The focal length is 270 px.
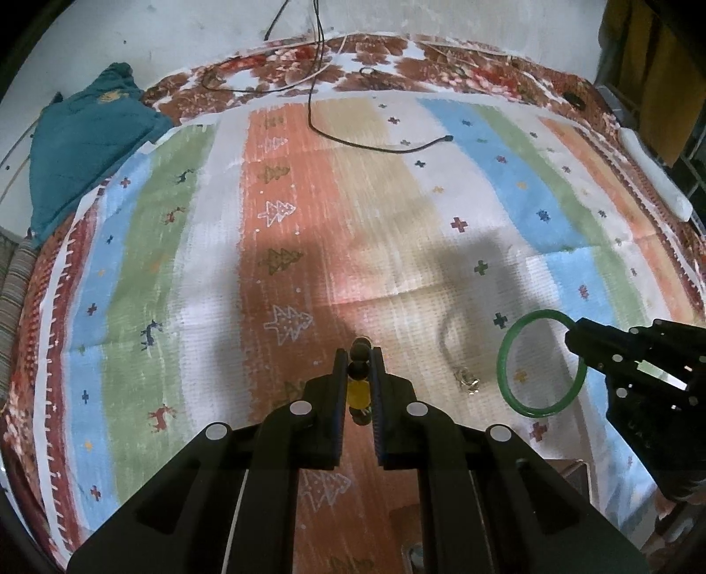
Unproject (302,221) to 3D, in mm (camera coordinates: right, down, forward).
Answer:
(-57, -73, 274)

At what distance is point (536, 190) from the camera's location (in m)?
0.319

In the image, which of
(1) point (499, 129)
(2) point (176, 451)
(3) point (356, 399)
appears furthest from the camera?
(1) point (499, 129)

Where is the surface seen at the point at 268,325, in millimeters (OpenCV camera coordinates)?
(-76, 29, 221)

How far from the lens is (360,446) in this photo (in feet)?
0.587

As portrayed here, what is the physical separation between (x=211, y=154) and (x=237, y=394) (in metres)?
0.344

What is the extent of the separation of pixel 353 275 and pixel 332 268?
0.067ft

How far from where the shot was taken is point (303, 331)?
22.2cm

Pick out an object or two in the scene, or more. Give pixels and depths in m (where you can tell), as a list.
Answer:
- green bangle [512,349]
- striped cloth [198,265]: 0.243 m

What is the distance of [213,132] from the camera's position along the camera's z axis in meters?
0.361

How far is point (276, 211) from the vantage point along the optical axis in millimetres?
280

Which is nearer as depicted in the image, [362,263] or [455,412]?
[455,412]

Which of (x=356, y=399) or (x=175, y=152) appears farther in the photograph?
(x=175, y=152)

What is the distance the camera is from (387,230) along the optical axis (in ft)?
0.890

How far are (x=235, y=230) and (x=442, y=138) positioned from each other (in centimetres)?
32.6

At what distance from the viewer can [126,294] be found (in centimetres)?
22.7

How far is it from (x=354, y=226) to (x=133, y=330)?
0.856ft

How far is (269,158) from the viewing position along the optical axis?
1.057 ft
